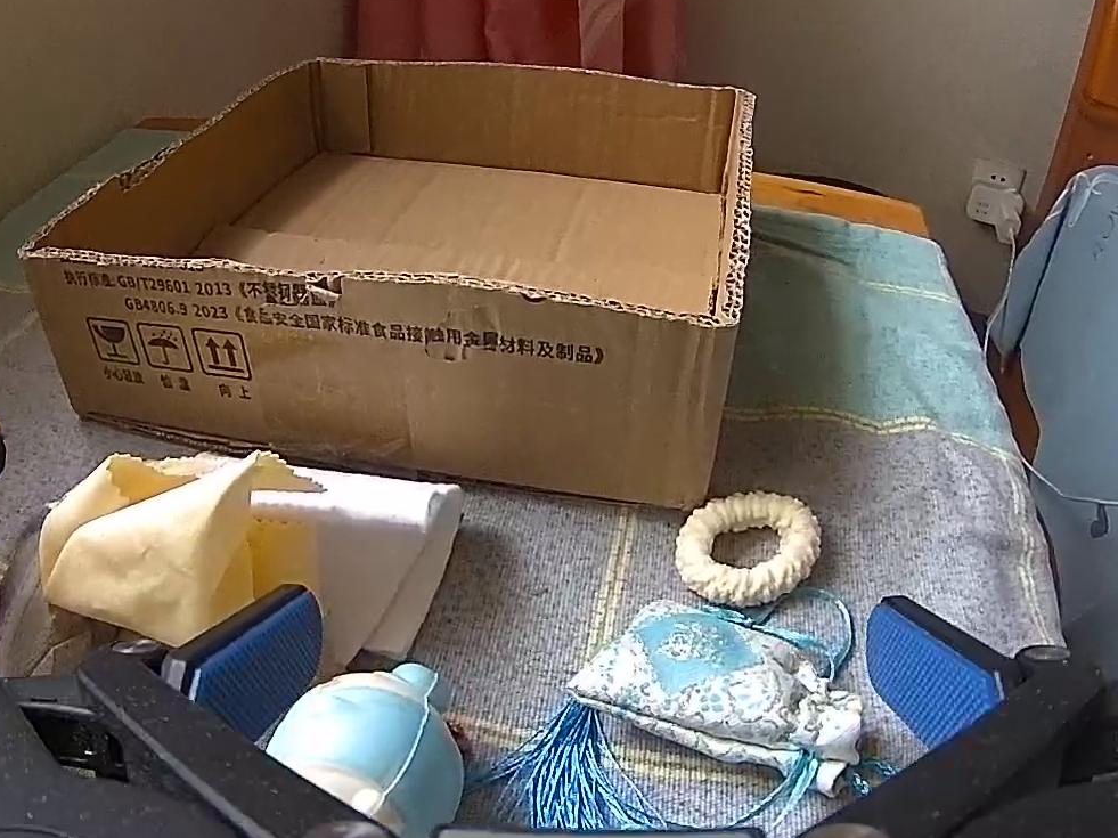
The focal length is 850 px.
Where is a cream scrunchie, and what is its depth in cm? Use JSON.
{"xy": [761, 584], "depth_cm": 24.9}
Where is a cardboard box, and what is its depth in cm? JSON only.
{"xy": [426, 336], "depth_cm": 24.6}
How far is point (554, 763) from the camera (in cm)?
20.9
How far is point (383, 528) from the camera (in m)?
0.225
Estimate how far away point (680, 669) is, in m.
0.210
